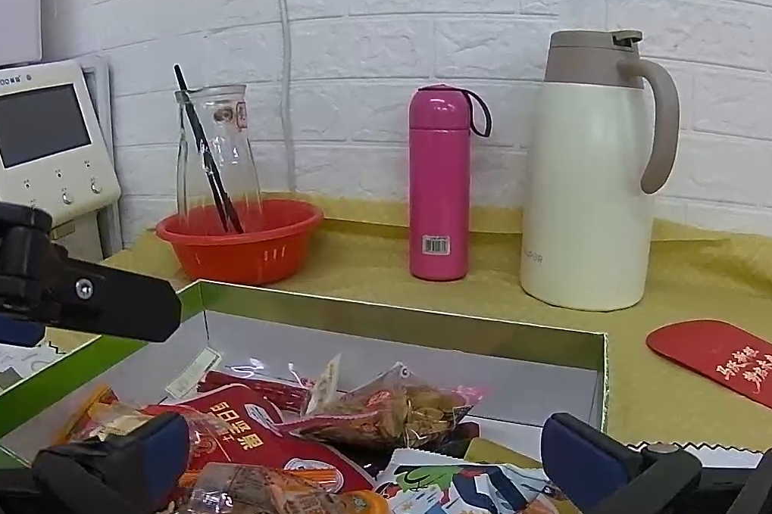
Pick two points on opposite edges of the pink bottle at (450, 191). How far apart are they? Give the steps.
Physical size ≈ 19.9 cm
Edge pixels: (450, 86), (450, 279)
Size in pixels = 279 - 86 = 193 px
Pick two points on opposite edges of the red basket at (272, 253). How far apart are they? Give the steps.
Physical size ≈ 14.2 cm
Edge pixels: (177, 256), (310, 233)
Size in pixels = sqrt((310 - 177)^2 + (256 - 233)^2) = 135 px
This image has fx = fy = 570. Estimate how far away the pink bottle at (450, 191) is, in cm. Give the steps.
Distance = focal length * physical size / size in pixels = 570 * 19.9 / 193 = 58.8 cm
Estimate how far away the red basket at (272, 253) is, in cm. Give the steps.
Distance = focal length * physical size / size in pixels = 570 * 14.2 / 135 = 60.0 cm
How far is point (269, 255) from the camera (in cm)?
56.2
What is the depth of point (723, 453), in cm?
27.7
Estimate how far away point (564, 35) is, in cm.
46.2
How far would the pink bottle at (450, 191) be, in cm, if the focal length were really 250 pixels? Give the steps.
Distance = focal length * physical size / size in pixels = 250 * 19.9 / 193 = 25.8 cm
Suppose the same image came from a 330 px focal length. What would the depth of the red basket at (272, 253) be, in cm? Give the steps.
Distance = focal length * physical size / size in pixels = 330 * 14.2 / 135 = 34.7 cm
